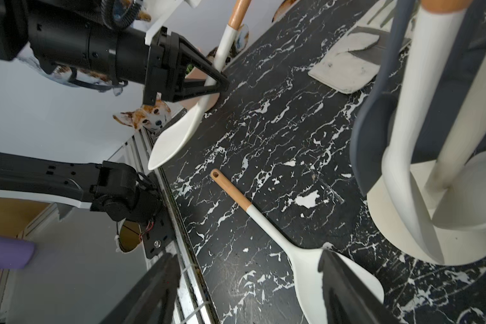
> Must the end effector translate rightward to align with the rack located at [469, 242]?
yes
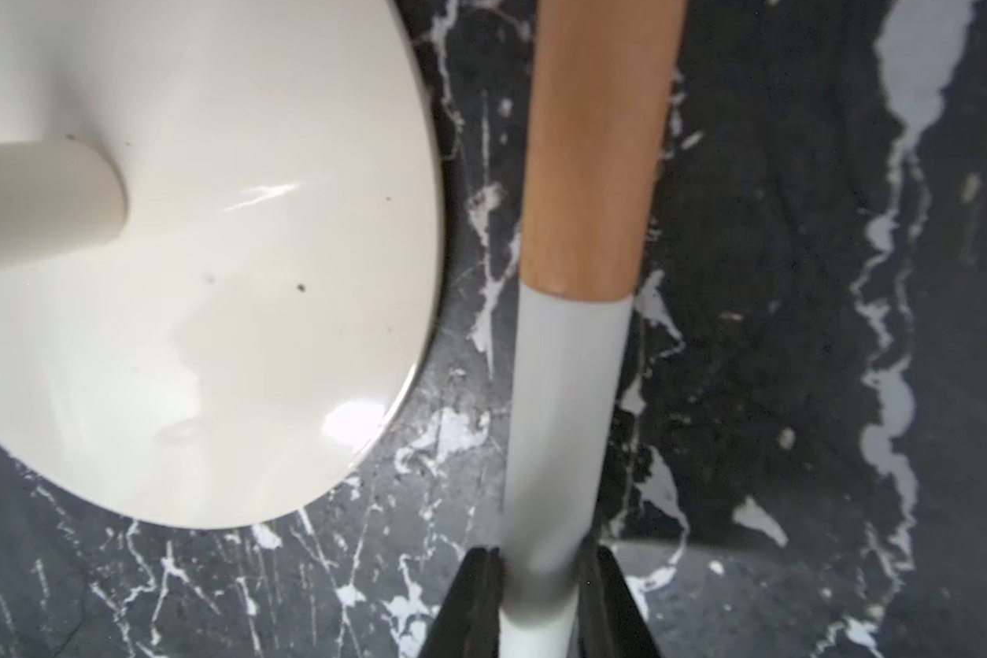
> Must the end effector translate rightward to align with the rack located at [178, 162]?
no
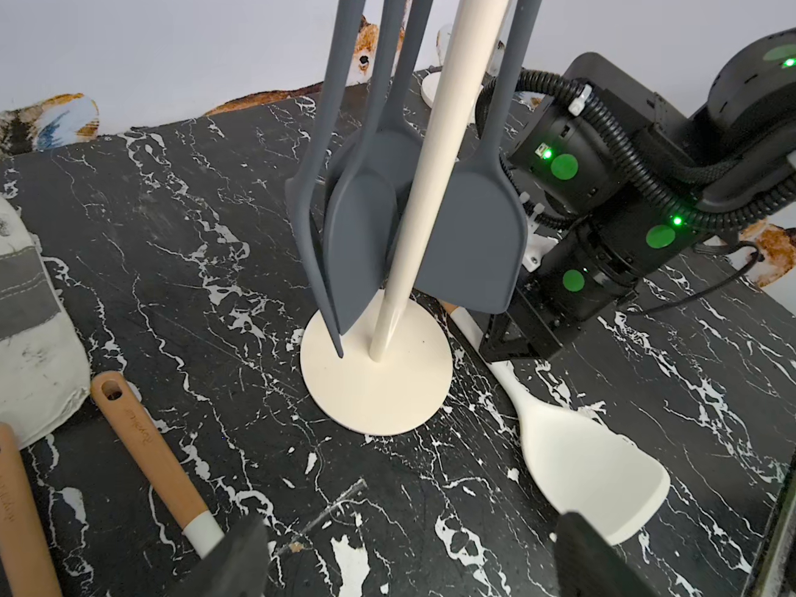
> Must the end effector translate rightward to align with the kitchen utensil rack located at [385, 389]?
no
